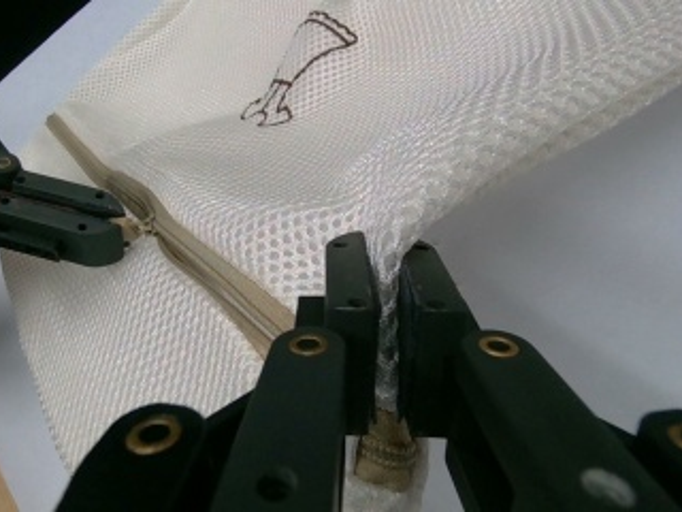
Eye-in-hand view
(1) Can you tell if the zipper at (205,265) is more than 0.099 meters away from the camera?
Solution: yep
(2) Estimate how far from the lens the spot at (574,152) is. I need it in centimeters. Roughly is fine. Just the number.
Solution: 19
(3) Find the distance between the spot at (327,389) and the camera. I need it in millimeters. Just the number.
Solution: 63
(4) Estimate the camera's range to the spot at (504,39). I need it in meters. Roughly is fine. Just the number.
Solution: 0.20
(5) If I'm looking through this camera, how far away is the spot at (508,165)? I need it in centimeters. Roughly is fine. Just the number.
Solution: 12
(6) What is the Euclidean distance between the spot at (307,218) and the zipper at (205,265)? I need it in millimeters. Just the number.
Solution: 43
